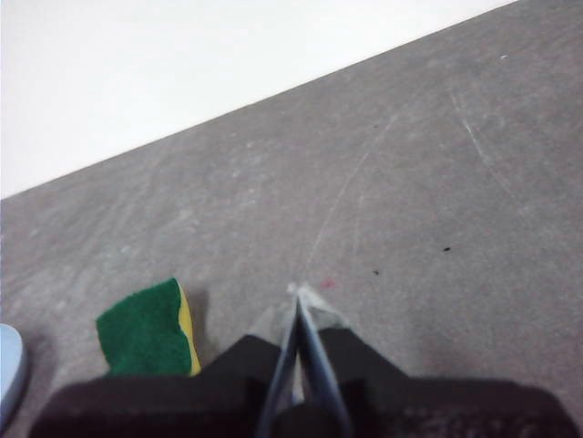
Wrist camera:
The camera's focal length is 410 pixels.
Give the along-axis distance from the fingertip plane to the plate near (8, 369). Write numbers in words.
Sixteen centimetres.
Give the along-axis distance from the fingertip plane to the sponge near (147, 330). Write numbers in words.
Thirteen centimetres.
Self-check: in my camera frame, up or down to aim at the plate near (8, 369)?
Down.
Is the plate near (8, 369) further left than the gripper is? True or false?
True.
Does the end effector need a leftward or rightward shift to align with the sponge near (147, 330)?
Left.
